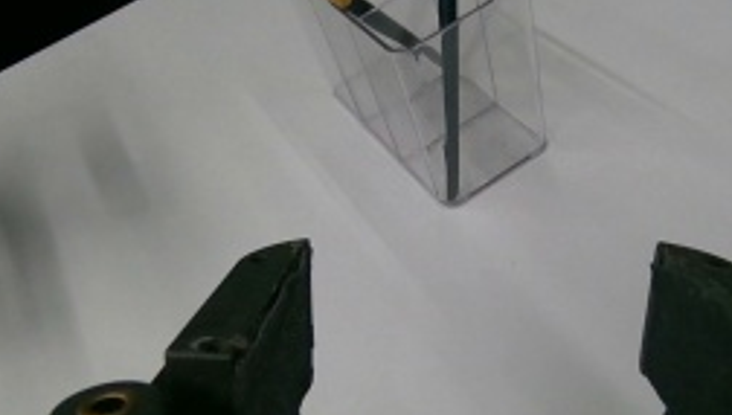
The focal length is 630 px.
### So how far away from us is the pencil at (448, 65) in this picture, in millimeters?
234 millimeters

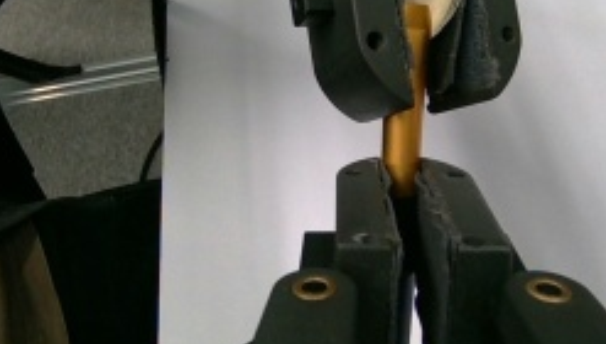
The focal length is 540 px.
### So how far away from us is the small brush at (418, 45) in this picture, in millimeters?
92 millimeters

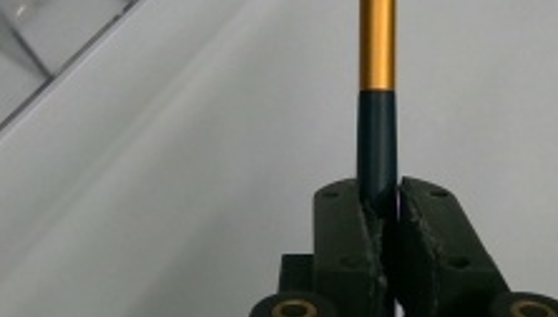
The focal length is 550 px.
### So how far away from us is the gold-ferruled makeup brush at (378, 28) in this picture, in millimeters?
94 millimeters

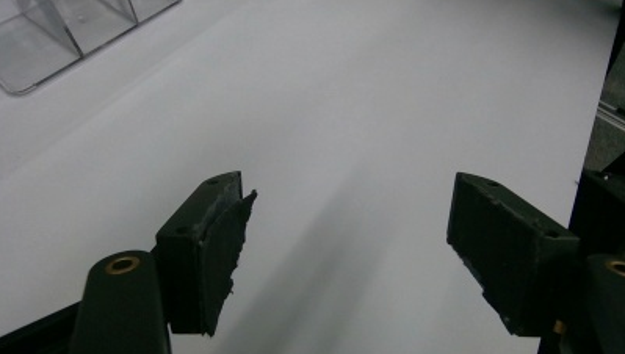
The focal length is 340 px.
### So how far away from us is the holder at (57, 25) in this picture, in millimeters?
190 millimeters

